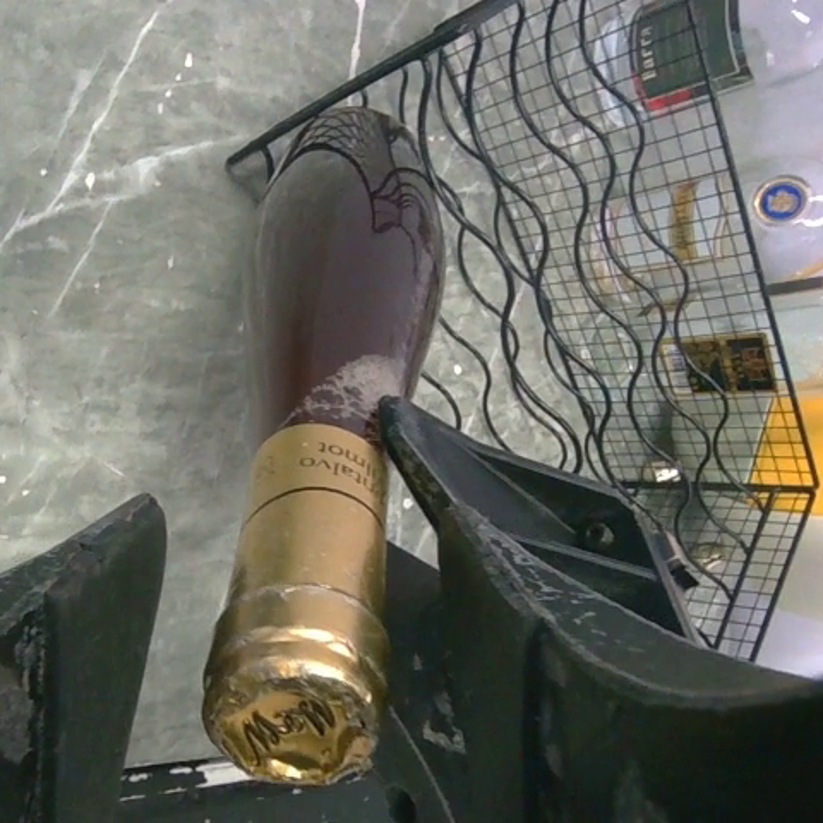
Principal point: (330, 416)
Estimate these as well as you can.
Find x, y, z, in m, such that the bottle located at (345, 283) is at the fingertip point plus (x, y, z) along the camera axes x right, y down, z forward. (0.010, -0.053, 0.050)
How far is the gold foil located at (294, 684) from the closed-fingertip point along each camera axis (x right, y down, z forward)? Report x, y, z in m, measured from the fingertips. (0.001, 0.021, -0.043)
